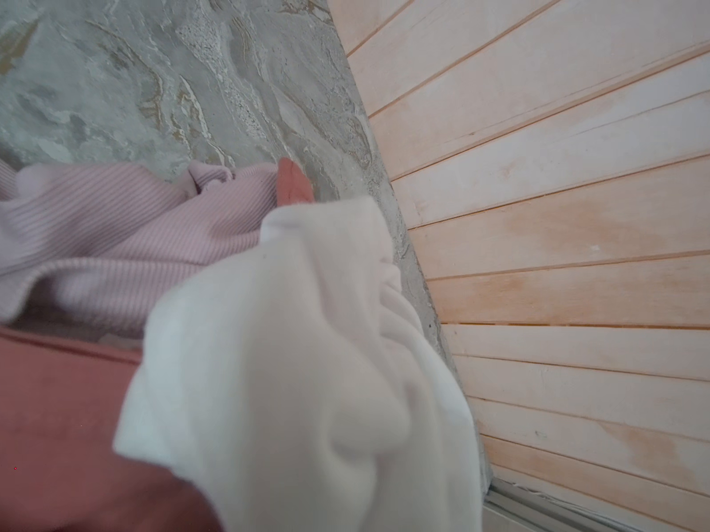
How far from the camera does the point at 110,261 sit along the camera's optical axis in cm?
8.2

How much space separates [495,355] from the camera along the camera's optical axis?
418 mm

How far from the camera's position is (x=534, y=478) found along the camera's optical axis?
18.61 inches

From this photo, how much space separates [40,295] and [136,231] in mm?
32

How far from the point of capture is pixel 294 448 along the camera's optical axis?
62 mm

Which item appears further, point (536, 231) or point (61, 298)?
point (536, 231)

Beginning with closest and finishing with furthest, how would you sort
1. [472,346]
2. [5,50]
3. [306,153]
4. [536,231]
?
[5,50] → [306,153] → [536,231] → [472,346]

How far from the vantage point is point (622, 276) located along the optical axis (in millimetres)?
306

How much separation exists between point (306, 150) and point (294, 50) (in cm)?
9.0

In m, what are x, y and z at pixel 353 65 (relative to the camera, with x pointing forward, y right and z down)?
(0.348, -0.004, -0.221)

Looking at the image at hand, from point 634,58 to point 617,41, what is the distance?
0.056ft

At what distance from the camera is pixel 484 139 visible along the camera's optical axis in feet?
1.029

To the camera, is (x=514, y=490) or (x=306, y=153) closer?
(x=306, y=153)

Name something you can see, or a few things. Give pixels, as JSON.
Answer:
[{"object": "cloth", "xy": [293, 368]}]

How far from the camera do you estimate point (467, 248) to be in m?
0.374

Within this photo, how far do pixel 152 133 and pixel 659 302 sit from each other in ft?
1.424

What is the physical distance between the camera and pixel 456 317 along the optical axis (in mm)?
425

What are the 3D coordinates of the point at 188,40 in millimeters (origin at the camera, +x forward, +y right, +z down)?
(200, -120, -153)
